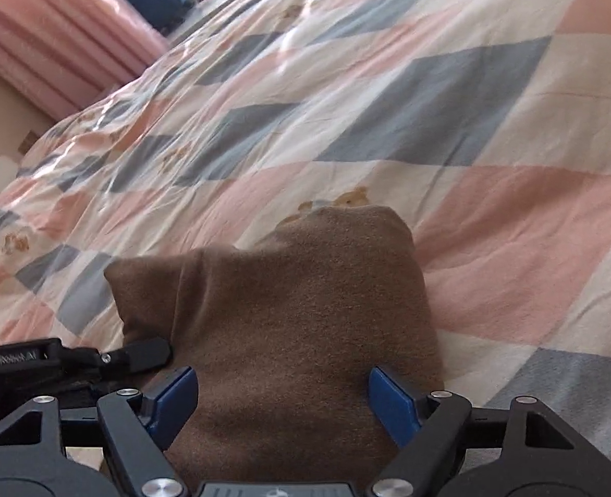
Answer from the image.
[request] Tell me the distance from the viewpoint to pixel (487, 206). (Unit: cm)
[reply] approximately 23.6 cm
[request] Tell me the distance from the viewpoint to pixel (530, 220). (Unit: cm)
[reply] approximately 21.1 cm
[request] Tell me the distance from the viewpoint to pixel (68, 114). (Unit: cm)
[reply] approximately 161.1 cm
[request] Tell me the distance from the viewpoint to pixel (496, 282). (Unit: cm)
[reply] approximately 19.5 cm
[request] Tell me the distance from the viewpoint to pixel (203, 166). (Unit: cm)
[reply] approximately 48.9 cm
[request] Tell me the distance from the viewpoint to pixel (237, 53). (Unit: cm)
[reply] approximately 65.7 cm
